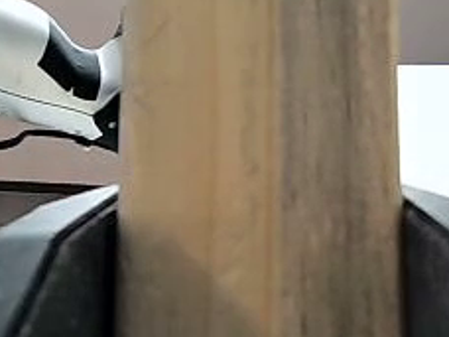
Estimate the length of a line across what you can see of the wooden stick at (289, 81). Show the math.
True size ≈ 4.1 cm
Edge pixels: (127, 77), (395, 85)
Apparent size = √((395 − 127)² + (85 − 77)²) = 268 px
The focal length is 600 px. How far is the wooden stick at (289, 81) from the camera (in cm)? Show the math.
Distance = focal length × true size ÷ apparent size = 600 × 4.1 ÷ 268 = 9.2 cm
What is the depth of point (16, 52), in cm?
40.2
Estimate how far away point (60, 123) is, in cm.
43.7
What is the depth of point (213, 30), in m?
0.092
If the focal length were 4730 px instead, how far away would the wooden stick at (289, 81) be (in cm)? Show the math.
Distance = focal length × true size ÷ apparent size = 4730 × 4.1 ÷ 268 = 72.4 cm
